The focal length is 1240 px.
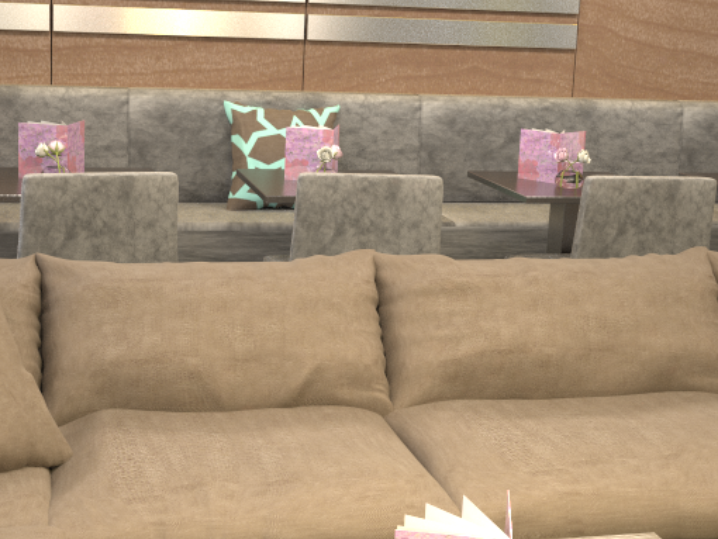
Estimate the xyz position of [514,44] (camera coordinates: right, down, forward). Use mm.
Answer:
(591, -857, 4710)

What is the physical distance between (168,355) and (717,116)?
3.10 metres

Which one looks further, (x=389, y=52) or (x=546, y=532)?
(x=389, y=52)

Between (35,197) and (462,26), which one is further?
(462,26)

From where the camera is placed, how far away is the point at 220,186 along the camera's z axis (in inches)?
172

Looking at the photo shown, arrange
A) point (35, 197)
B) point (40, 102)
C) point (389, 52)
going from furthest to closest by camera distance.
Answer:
point (389, 52) > point (40, 102) > point (35, 197)

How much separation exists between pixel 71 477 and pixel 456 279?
0.89 m

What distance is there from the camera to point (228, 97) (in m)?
4.33

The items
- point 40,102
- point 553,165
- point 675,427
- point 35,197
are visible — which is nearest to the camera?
point 675,427

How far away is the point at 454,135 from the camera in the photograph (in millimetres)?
4562

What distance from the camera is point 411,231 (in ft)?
10.5

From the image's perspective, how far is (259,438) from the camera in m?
2.33

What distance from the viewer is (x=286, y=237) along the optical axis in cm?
408

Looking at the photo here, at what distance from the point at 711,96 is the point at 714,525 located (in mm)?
3108

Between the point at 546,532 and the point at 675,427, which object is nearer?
the point at 546,532

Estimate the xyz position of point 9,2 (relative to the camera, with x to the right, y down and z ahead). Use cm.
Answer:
(-120, -92, 423)

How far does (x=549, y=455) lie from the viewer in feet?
7.52

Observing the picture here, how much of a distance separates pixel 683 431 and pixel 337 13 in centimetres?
252

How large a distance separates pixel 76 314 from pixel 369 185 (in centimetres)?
100

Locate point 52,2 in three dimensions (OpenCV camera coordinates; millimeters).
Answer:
(-1062, -928, 4265)

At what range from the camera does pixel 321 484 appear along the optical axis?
2107mm

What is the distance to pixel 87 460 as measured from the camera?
7.15 feet

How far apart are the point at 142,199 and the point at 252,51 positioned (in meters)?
1.59
